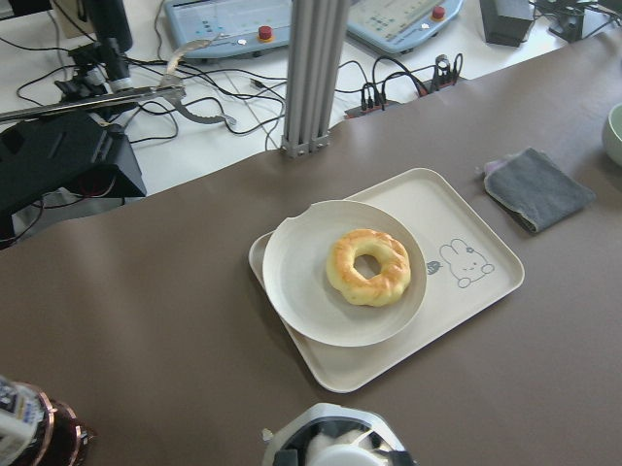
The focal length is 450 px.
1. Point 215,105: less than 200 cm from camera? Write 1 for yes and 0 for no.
1
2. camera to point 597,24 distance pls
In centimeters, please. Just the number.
103.9
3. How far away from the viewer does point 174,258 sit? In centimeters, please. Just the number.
56.3
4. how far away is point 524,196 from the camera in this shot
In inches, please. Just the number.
25.7
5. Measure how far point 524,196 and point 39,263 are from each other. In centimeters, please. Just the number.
65.1
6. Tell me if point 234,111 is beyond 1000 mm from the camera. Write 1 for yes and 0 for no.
0
